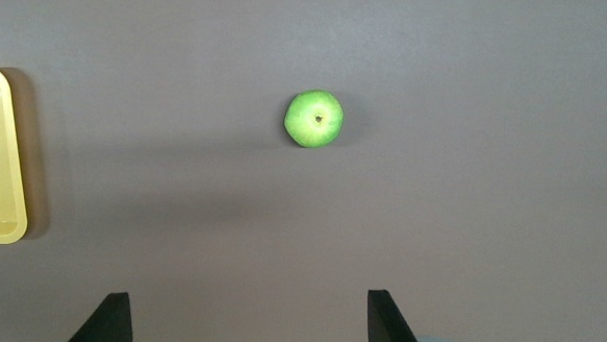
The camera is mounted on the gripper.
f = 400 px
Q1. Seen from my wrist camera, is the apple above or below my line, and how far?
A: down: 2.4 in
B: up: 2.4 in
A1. B

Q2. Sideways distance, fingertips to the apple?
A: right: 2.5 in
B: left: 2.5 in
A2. A

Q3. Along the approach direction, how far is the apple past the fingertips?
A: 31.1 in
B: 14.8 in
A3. B

